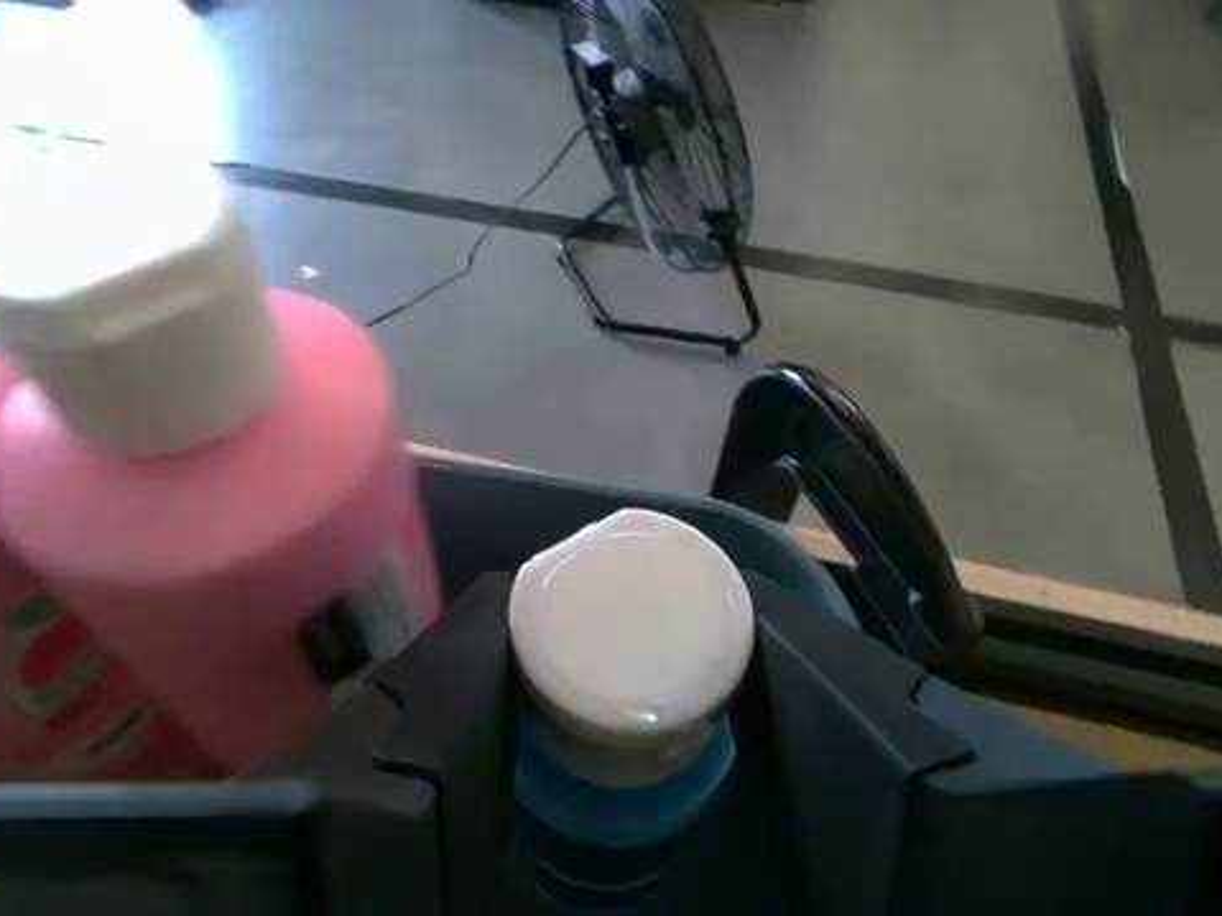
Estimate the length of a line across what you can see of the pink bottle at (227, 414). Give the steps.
Actual span ≈ 4.8 cm
Edge pixels: (51, 585), (335, 310)
Apparent span = √((335 - 51)² + (585 - 310)²) = 395 px
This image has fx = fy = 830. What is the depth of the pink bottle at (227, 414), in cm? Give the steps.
Distance from the camera = focal length × actual span / apparent span = 830 × 4.8 / 395 = 10.1 cm
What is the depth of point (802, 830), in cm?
7.7
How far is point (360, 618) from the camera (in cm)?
11.1
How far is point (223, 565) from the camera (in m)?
0.093
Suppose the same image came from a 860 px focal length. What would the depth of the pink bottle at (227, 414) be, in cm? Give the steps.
Distance from the camera = focal length × actual span / apparent span = 860 × 4.8 / 395 = 10.5 cm
